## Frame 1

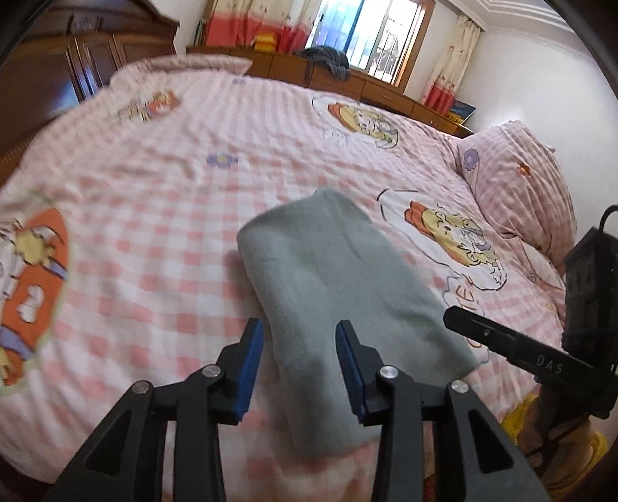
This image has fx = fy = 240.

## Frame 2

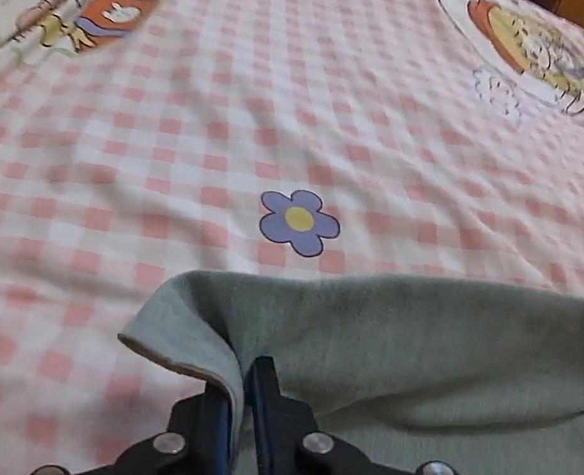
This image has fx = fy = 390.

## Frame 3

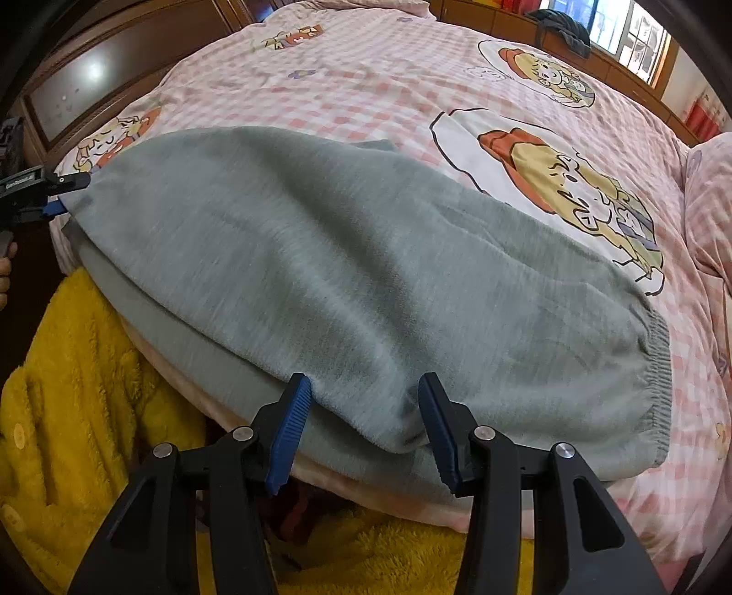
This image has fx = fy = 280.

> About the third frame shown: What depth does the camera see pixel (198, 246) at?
164 mm.
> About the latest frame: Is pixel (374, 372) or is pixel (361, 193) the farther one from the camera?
Pixel (361, 193).
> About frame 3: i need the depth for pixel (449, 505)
113 mm.
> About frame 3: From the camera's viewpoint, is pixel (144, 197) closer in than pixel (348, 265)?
No.
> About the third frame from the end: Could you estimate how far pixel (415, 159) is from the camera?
760 mm.
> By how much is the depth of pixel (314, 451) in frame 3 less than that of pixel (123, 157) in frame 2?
129 mm.
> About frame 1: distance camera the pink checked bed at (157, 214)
230 mm.
